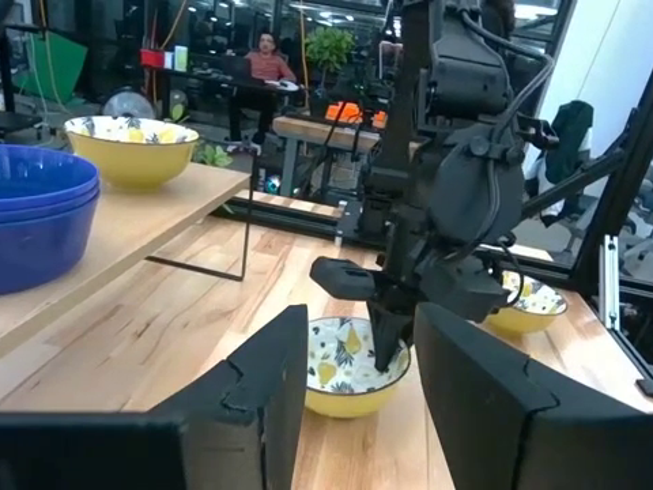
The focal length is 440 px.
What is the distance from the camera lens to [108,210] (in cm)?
39.0

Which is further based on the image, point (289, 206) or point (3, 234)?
point (289, 206)

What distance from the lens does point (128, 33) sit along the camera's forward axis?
4.52 m

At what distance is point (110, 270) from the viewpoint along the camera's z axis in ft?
0.99

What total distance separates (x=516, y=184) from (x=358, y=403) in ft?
0.70

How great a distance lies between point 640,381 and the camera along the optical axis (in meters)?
0.53

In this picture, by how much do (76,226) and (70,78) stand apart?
207.16 inches

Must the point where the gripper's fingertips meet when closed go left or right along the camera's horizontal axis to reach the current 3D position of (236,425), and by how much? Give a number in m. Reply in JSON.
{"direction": "left", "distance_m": 0.020}

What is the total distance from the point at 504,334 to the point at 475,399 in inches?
22.10

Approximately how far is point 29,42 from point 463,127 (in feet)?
17.79

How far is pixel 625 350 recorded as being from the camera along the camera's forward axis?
1.984ft

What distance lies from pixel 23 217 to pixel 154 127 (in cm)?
28.5

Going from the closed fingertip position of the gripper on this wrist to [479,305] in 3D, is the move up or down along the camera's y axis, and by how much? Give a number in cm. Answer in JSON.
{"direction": "down", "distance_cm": 2.8}

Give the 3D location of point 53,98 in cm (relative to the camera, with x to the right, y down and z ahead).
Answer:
(-282.9, -151.7, 453.9)

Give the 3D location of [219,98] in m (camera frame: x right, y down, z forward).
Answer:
(-1.093, -1.497, 4.515)

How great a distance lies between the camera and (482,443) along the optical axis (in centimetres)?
7.3

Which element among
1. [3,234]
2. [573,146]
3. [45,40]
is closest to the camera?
[3,234]

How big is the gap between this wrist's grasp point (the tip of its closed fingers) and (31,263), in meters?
0.22

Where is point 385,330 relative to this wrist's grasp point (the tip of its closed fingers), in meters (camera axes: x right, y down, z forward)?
(0.044, 0.057, 0.291)

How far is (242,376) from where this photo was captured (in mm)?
68

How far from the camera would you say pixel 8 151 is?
0.29 metres

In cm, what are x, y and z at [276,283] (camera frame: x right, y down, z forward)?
(-7.1, 5.5, 63.0)

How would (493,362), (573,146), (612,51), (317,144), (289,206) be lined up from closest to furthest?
(493,362), (289,206), (317,144), (573,146), (612,51)

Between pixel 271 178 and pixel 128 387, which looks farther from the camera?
pixel 271 178

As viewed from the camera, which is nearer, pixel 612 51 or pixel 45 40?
pixel 612 51

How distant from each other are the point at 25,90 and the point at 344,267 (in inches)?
214.32

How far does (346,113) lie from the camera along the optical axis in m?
2.27
